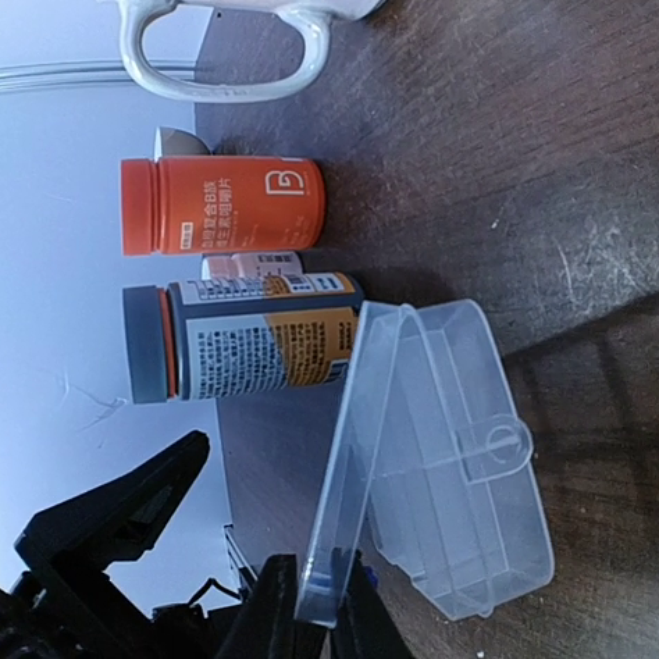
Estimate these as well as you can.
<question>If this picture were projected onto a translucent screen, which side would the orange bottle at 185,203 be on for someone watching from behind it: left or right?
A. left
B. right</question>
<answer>B.</answer>
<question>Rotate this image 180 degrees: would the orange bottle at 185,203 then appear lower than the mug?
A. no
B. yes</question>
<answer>A.</answer>
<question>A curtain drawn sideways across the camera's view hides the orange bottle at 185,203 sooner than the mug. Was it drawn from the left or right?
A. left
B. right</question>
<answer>A.</answer>
